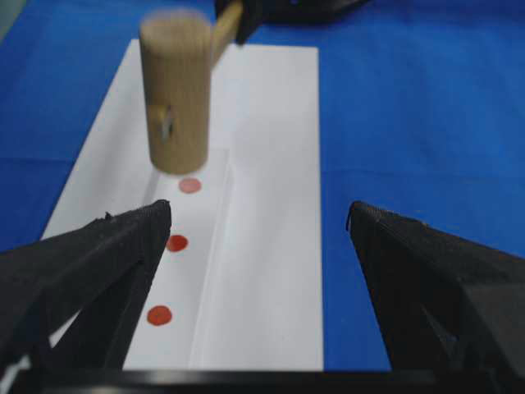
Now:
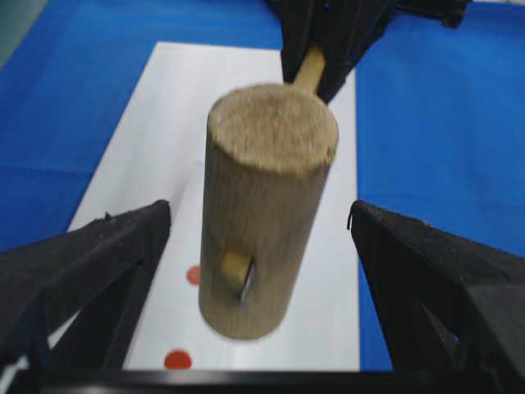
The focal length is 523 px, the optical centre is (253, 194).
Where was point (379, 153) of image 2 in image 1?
[340, 134]
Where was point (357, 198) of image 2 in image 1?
[320, 175]
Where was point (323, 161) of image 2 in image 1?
moved
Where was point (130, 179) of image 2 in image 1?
[109, 165]
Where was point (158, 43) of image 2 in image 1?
[132, 41]
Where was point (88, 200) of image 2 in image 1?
[71, 186]
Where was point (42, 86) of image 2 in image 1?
[23, 83]
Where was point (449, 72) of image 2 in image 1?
[406, 59]
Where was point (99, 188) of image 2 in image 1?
[81, 174]
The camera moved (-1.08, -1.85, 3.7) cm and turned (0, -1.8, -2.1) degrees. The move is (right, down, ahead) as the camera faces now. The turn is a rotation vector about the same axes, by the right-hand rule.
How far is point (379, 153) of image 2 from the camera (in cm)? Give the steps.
Match in image 1: (340, 134)
Lens distortion: small
With the camera's turn undone = (340, 134) rotated by (0, 1.8, 2.1) degrees = (359, 137)
Disparity in x = 359 - 379 = -20 px
Pixels from centre = 359 - 253 = 106 px
Depth = (focal length × move right - pixels from centre × move ahead) / disparity = (523 × (-1.08) - 106 × 3.7) / (-20) = (-564.84 - 392.2) / (-20) = -957.04 / (-20) = 47.9 cm
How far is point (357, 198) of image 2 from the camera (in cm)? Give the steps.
Match in image 1: (320, 175)
Lens distortion: small
With the camera's turn undone = (320, 175) rotated by (0, 1.8, 2.1) degrees = (337, 178)
Disparity in x = 337 - 357 = -20 px
Pixels from centre = 337 - 253 = 84 px
Depth = (focal length × move right - pixels from centre × move ahead) / disparity = (523 × (-1.08) - 84 × 3.7) / (-20) = (-564.84 - 310.8) / (-20) = -875.64 / (-20) = 43.8 cm
